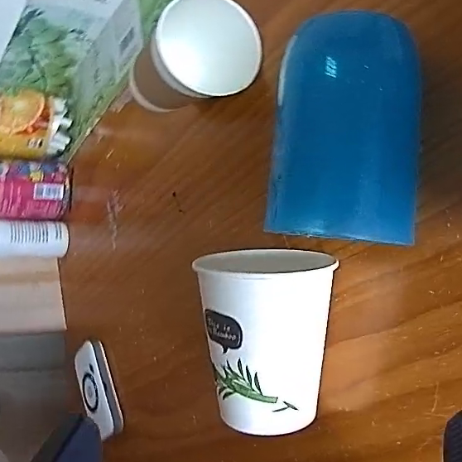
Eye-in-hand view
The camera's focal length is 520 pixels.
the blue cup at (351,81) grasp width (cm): 6
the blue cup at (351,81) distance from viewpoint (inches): 8
